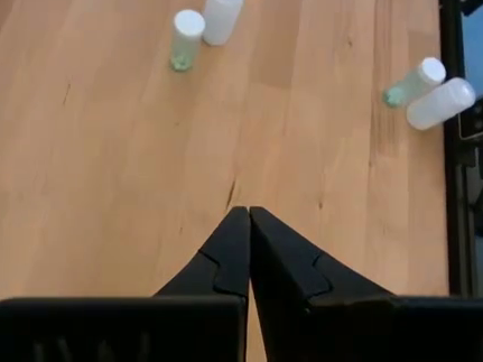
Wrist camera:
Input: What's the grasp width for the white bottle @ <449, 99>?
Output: 1.3 inches.
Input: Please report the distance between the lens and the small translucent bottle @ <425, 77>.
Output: 13.8 inches.
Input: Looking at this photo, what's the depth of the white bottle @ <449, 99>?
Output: 13.8 inches.
